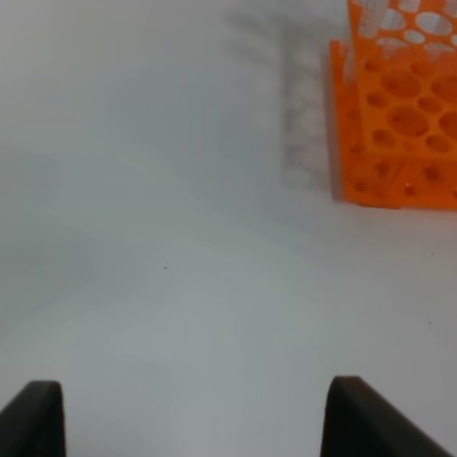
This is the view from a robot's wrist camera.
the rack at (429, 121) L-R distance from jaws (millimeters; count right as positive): +167
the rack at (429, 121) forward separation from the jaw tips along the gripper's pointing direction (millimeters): 345
